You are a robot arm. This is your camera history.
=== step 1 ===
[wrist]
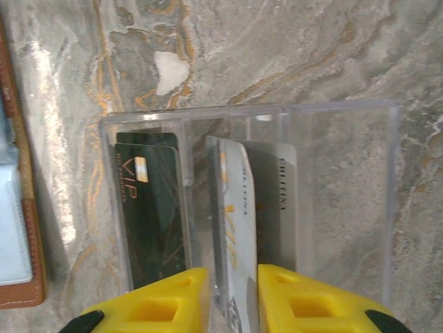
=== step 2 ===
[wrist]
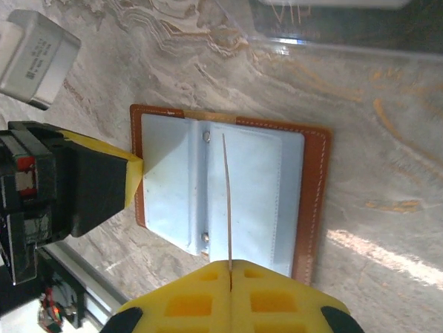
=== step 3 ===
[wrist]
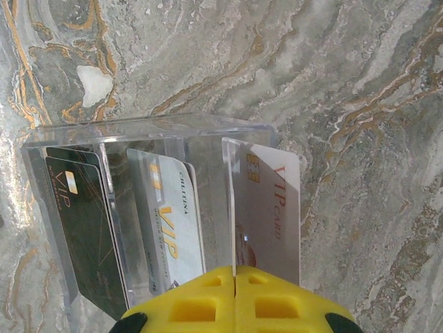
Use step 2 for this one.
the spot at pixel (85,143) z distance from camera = 19.2 centimetres.
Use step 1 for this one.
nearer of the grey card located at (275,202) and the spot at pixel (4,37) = The grey card located at (275,202).
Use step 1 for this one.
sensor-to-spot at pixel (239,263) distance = 9.4 centimetres.
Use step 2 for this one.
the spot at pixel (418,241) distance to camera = 13.1 centimetres.
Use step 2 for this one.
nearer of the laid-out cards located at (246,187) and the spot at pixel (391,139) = The spot at pixel (391,139).
